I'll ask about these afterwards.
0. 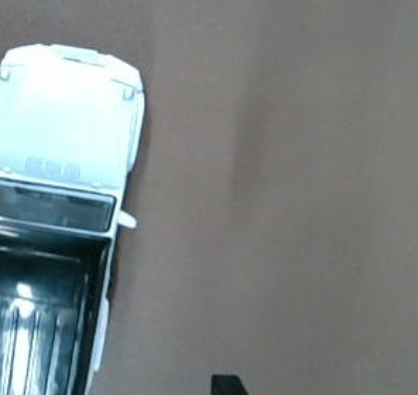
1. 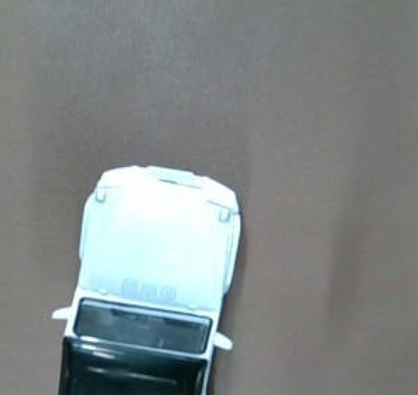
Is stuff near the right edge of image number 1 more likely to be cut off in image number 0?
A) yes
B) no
B
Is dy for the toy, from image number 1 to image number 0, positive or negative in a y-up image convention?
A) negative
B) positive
B
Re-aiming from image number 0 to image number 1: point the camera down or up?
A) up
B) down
A
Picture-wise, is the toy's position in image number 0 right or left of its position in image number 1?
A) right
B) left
B
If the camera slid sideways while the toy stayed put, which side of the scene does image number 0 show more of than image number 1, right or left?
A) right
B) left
A
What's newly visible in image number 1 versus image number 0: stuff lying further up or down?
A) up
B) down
A
